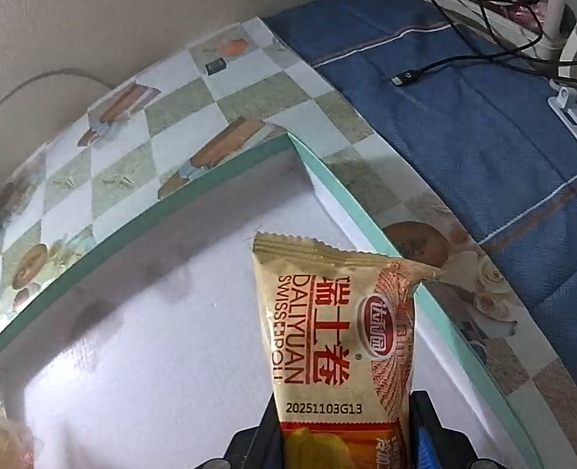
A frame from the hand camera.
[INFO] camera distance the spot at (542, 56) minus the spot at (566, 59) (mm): 54
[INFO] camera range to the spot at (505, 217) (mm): 187
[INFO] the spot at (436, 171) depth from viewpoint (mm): 214
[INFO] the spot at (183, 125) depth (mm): 298
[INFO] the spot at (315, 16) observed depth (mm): 377
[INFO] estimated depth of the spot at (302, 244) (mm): 120
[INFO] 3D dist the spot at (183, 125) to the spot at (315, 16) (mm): 214
